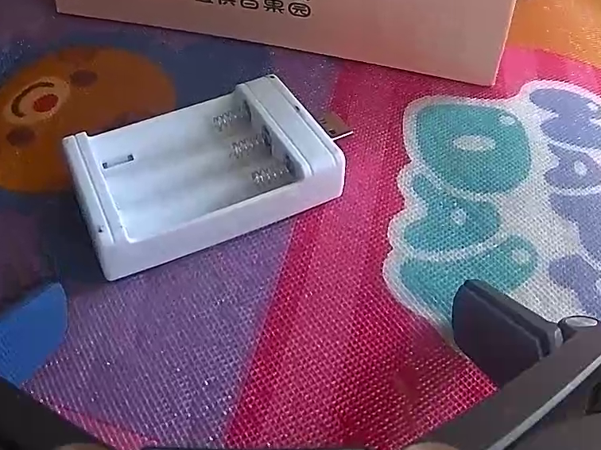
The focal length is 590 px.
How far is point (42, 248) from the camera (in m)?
0.169
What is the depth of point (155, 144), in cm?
18.3
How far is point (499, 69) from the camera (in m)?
0.232
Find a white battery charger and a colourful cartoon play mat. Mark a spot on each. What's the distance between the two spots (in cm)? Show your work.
White battery charger: pixel (203, 172), depth ≈ 17.7 cm
Colourful cartoon play mat: pixel (529, 180), depth ≈ 18.4 cm
Offset in the image plane ≈ 10.7 cm
Depth offset = 18.4 − 17.7 = 0.7 cm
Distance = √(offset in the image plane² + depth offset²) = √(10.7² + 0.7²) = 10.7 cm
